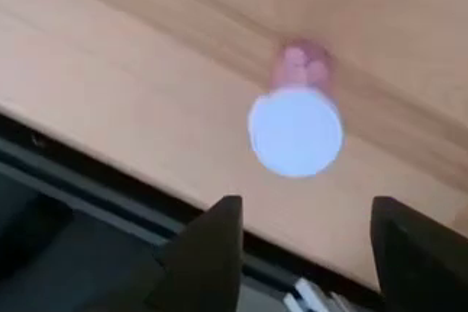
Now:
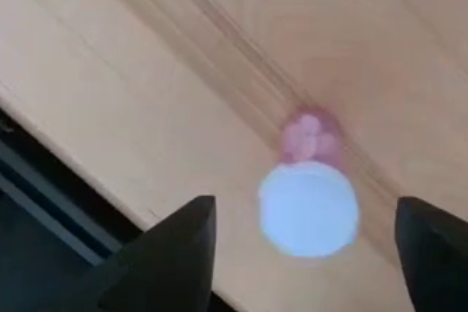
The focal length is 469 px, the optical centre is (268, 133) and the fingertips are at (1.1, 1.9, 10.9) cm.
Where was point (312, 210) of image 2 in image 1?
[296, 131]
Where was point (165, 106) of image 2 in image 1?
[167, 83]
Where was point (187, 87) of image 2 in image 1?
[179, 59]
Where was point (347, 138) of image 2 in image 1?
[337, 61]
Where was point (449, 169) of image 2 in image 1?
[445, 60]
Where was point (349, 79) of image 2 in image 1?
[321, 3]
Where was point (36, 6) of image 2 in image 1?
[28, 27]
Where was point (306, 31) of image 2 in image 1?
out of view
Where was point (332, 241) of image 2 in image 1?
[324, 153]
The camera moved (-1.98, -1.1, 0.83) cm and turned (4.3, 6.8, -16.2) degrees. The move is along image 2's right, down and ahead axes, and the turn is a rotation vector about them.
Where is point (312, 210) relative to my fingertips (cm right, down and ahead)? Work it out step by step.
Match in image 1: (296, 131)
Lens distortion: small
Without the rotation = (296, 131) rotated by (-4.3, -6.8, 16.2) degrees = (235, 166)
Disparity in x = 235 - 312 = -77 px
Pixels from centre = 235 - 268 = -33 px
Depth = (focal length * move right - pixels from centre * move ahead) / disparity = (469 * (-1.98) - (-33) * 0.83) / (-77) = (-928.62 - (-27.39)) / (-77) = -901.23 / (-77) = 11.7 cm
Right of the camera = (x - centre x) * depth / focal length = (312 - 268) * 11.7 / 469 = 1.1 cm
Down from the camera = (y - centre y) * depth / focal length = (210 - 133) * 11.7 / 469 = 1.9 cm
From the fingertips = (right, down, depth) - fingertips = (1.1, 1.9, 11.7) - (1.1, 1.9, 10.9) = (0.0, 0.0, 0.8) cm
Between the fingers? maybe
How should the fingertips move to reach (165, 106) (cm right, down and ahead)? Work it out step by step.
Match in image 1: (167, 83)
Lens distortion: small
Without the rotation = (167, 83) rotated by (-4.3, -6.8, 16.2) degrees = (122, 82)
Disparity in x = 122 - 165 = -43 px
Pixels from centre = 122 - 268 = -146 px
Depth = (focal length * move right - pixels from centre * move ahead) / disparity = (469 * (-1.98) - (-146) * 0.83) / (-43) = (-928.62 - (-121.18)) / (-43) = -807.44 / (-43) = 18.8 cm
Right of the camera = (x - centre x) * depth / focal length = (165 - 268) * 18.8 / 469 = -4.1 cm
Down from the camera = (y - centre y) * depth / focal length = (106 - 133) * 18.8 / 469 = -1.1 cm
From the fingertips = (right, down, depth) - fingertips = (-4.1, -1.1, 18.8) - (1.1, 1.9, 10.9) = (-5.2, -3.0, 7.9) cm
Between the fingers? no
